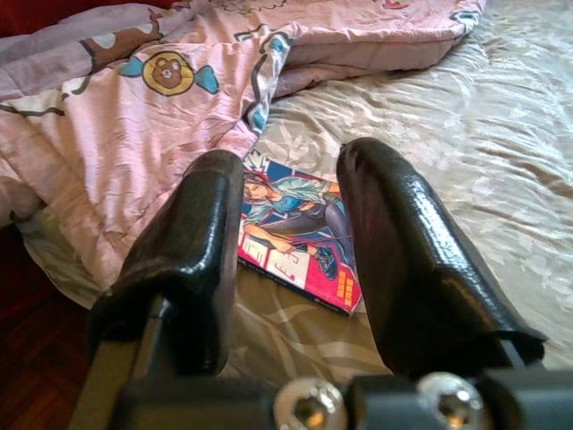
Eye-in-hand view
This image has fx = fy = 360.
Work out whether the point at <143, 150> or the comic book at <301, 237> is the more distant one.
the point at <143, 150>
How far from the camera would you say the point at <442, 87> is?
approximately 64.3 cm
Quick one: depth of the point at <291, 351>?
approximately 34.4 cm
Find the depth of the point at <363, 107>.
approximately 59.2 cm
